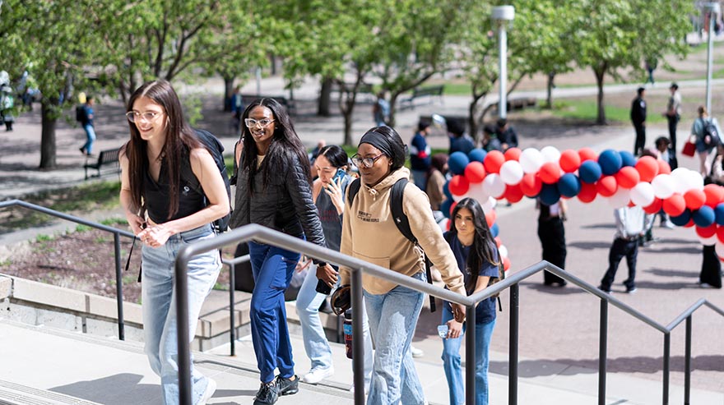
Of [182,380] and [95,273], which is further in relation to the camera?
[95,273]

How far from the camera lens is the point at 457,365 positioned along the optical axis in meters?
5.98

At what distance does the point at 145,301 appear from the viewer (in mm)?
4605

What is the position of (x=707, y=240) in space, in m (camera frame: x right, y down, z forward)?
(3.44, 0.38, 9.32)

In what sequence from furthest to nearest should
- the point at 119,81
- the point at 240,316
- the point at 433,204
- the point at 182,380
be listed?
the point at 119,81
the point at 433,204
the point at 240,316
the point at 182,380

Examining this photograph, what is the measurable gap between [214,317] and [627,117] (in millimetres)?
23968

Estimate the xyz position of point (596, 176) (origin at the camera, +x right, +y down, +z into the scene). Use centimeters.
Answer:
(235, -26, 941)

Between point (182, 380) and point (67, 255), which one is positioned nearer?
point (182, 380)

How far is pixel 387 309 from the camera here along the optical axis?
467cm

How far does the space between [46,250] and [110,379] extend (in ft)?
20.2

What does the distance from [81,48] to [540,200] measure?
749cm

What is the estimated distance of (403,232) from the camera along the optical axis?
4602mm

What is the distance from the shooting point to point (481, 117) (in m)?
22.2

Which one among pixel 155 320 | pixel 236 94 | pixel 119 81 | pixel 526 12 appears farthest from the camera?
pixel 236 94

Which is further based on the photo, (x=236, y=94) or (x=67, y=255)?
(x=236, y=94)

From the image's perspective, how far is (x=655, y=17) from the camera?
2688 centimetres

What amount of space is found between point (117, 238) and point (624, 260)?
8.51 metres

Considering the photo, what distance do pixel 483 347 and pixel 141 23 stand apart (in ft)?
31.2

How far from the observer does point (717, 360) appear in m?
9.02

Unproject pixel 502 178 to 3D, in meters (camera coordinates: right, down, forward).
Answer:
(1.48, -0.25, 9.91)

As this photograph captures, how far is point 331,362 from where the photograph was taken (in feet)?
19.7

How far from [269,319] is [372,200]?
0.93m

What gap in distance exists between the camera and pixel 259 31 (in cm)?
1652
